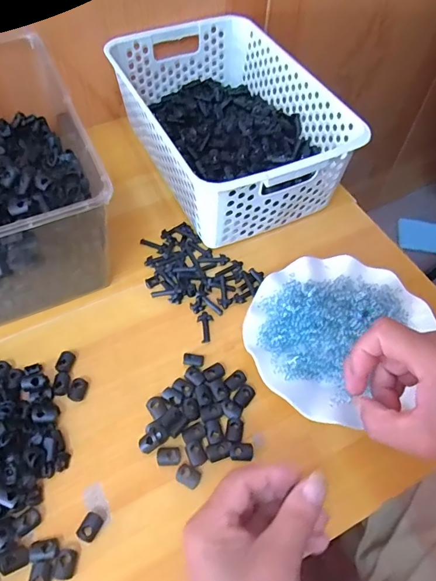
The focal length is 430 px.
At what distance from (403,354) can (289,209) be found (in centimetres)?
26.2

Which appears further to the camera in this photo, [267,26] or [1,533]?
[267,26]

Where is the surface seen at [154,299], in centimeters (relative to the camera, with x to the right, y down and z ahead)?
(-6.8, 1.0, 46.7)

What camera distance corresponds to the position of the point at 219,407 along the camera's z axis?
15.78 inches

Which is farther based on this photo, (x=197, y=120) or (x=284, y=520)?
(x=197, y=120)

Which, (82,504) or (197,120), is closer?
(82,504)

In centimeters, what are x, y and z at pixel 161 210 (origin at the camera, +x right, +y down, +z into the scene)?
(-7.1, -10.1, 54.7)

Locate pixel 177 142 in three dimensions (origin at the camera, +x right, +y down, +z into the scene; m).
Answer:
(-0.053, -0.193, 0.568)

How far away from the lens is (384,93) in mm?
1143

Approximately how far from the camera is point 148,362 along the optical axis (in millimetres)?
431

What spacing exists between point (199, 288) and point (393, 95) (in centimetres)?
96.8

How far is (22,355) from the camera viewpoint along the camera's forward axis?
1.412ft

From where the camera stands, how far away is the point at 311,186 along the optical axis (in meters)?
0.48

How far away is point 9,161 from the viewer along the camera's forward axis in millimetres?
495

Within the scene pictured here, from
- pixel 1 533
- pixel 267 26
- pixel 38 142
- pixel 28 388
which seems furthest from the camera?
pixel 267 26

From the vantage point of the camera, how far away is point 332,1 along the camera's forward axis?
0.70m

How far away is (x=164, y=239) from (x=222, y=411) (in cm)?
21.8

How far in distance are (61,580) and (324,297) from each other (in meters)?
0.33

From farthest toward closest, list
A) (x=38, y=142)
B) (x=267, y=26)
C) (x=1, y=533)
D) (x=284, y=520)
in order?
(x=267, y=26) > (x=38, y=142) > (x=1, y=533) > (x=284, y=520)

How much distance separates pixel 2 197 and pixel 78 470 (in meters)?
0.26

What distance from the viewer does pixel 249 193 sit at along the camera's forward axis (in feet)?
1.44

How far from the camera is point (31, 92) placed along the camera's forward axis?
0.54 m

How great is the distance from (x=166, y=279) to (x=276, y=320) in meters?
0.13
